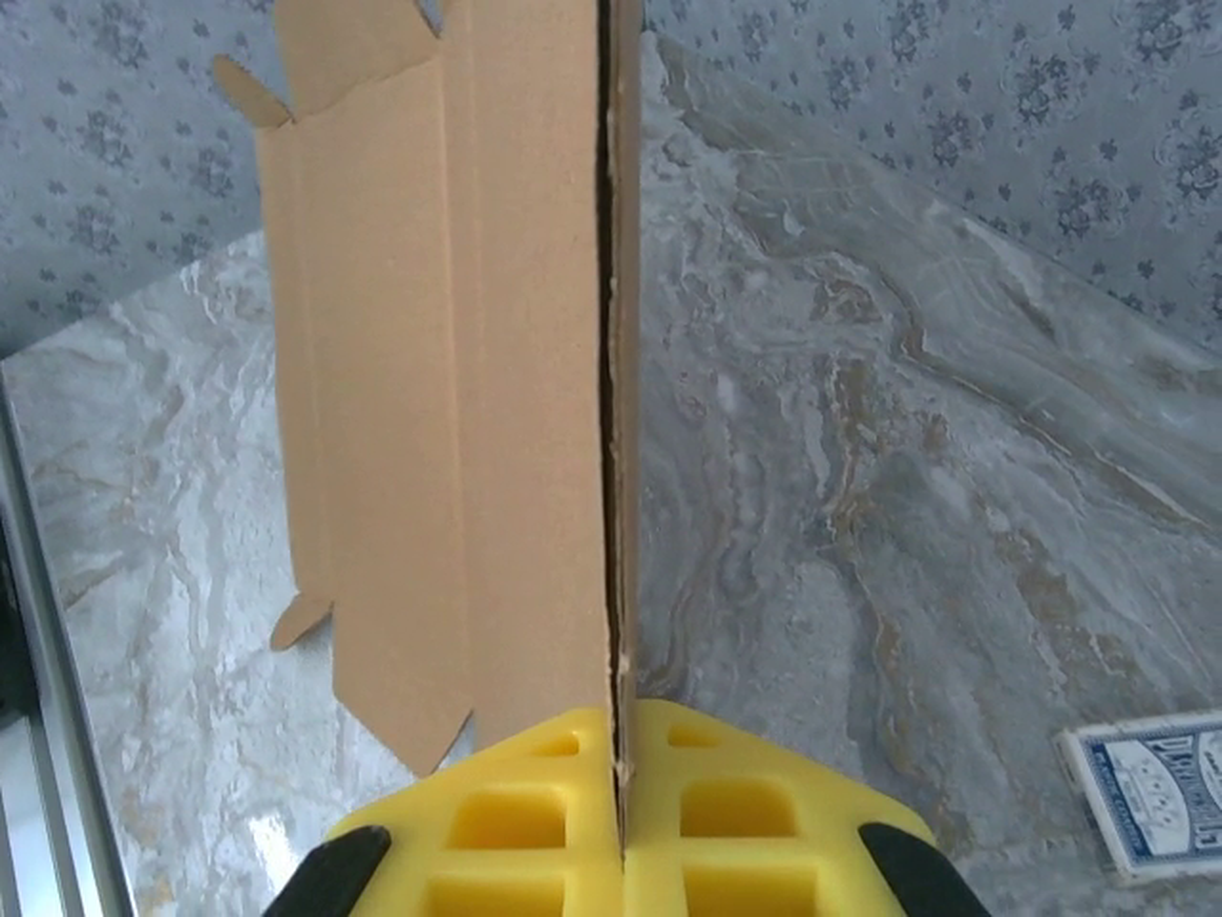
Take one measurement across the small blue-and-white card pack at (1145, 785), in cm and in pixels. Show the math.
True span ~ 6.6 cm
Edge pixels: (1139, 721), (1154, 876)
Span in pixels = sqrt((1154 - 1139)**2 + (876 - 721)**2) = 156 px
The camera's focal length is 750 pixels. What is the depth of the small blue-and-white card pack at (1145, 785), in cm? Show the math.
Distance = focal length * true span / span in pixels = 750 * 6.6 / 156 = 31.7 cm
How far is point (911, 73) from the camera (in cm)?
57.8
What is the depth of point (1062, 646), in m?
0.397
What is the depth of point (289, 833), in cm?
39.7
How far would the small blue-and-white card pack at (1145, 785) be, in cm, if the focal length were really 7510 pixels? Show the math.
Distance = focal length * true span / span in pixels = 7510 * 6.6 / 156 = 317.7 cm
